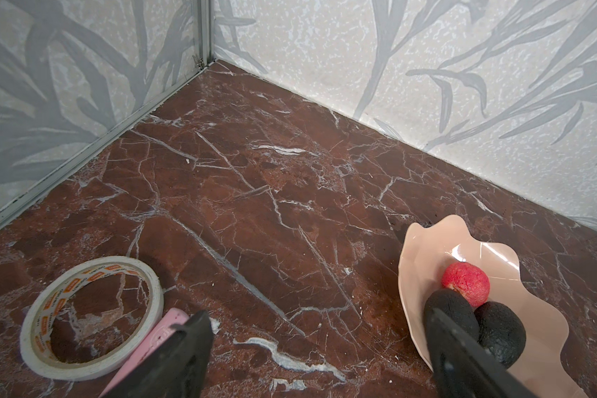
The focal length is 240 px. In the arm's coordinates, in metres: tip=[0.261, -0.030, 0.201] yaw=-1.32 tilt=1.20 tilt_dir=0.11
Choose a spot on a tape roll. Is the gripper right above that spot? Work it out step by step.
Tape roll: at (38, 356)
Spot straight below the gripper: (250, 375)
Offset right in the picture ≈ -0.165 m
Offset up in the picture ≈ 0.008 m
Picture right, in the arm's axes = (cos(yaw), sin(yaw)) = (cos(-1.32), sin(-1.32)) = (0.248, -0.969)
Picture up, in the arm's axes = (-sin(yaw), cos(yaw)) = (0.969, 0.248)
Move = offset right × picture right + offset up × picture up = -0.165 × (0.248, -0.969) + 0.008 × (0.969, 0.248) = (-0.033, 0.162) m
Target = tip + move = (0.261, -0.030) + (-0.033, 0.162) = (0.228, 0.132) m
Length of the move = √((-0.033)² + 0.162²) = 0.165 m
Lined up (within 0.02 m)? 0.165 ≥ 0.02, so no
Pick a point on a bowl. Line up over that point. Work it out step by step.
Bowl: at (440, 244)
Spot straight below the gripper: (250, 375)
Offset right in the picture ≈ 0.260 m
Offset up in the picture ≈ 0.155 m
Picture right, in the arm's axes = (cos(yaw), sin(yaw)) = (cos(-1.32), sin(-1.32)) = (0.248, -0.969)
Picture up, in the arm's axes = (-sin(yaw), cos(yaw)) = (0.969, 0.248)
Move = offset right × picture right + offset up × picture up = 0.260 × (0.248, -0.969) + 0.155 × (0.969, 0.248) = (0.215, -0.213) m
Target = tip + move = (0.261, -0.030) + (0.215, -0.213) = (0.476, -0.243) m
Length of the move = √(0.215² + (-0.213)²) = 0.303 m
Already lined up (within 0.02 m)? 0.303 ≥ 0.02, so no
